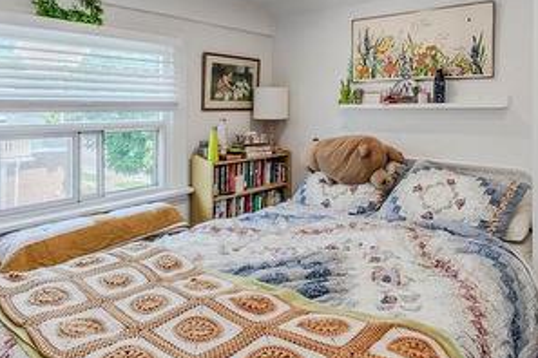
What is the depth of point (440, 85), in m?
3.072
